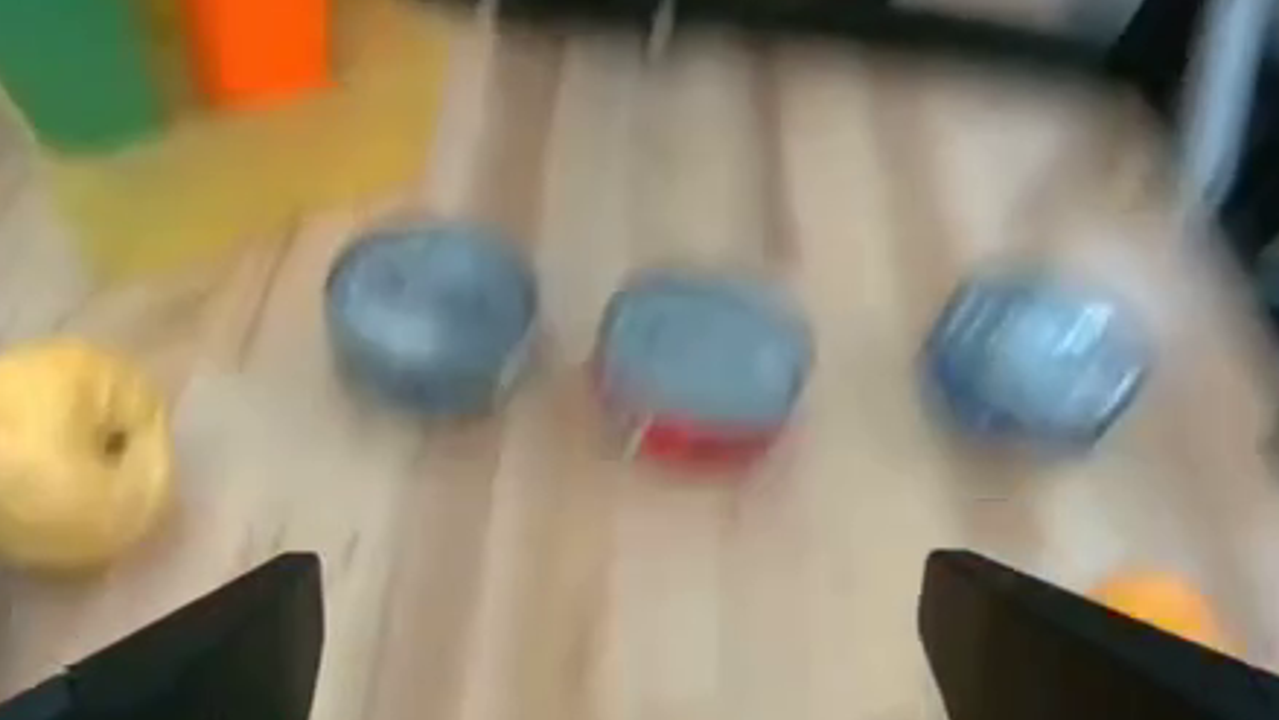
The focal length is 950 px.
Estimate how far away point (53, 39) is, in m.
0.40
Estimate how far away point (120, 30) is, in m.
0.42
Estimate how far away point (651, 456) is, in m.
0.38
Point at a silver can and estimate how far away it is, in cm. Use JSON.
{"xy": [1035, 351], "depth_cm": 40.4}
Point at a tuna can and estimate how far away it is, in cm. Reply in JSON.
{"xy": [706, 342], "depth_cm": 38.7}
